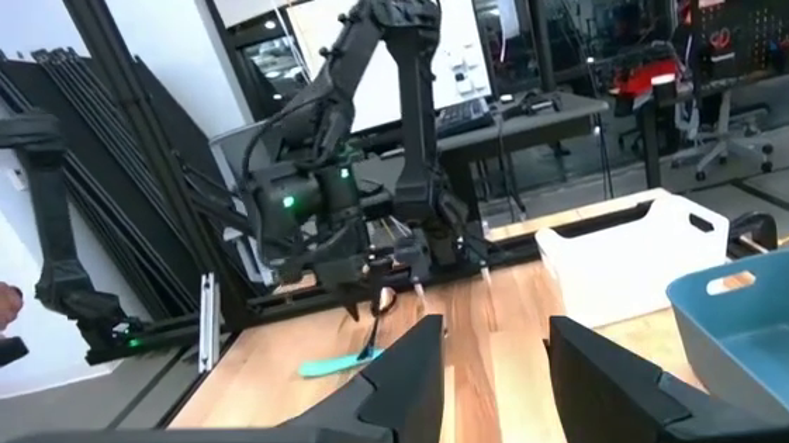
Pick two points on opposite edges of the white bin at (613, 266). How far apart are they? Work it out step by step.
Actual size ≈ 19.0 cm
Edges: (556, 282), (727, 235)
Size in the image = √((727 − 556)² + (282 − 235)²) = 177 px
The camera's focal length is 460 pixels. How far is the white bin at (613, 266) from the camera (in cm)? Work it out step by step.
Distance = focal length × actual size ÷ size in the image = 460 × 19.0 ÷ 177 = 49.4 cm
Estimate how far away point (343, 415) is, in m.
0.061
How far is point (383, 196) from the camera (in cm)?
110.2
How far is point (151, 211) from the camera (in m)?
2.704
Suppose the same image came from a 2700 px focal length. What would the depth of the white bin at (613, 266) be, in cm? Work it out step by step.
Distance = focal length × actual size ÷ size in the image = 2700 × 19.0 ÷ 177 = 289.8 cm
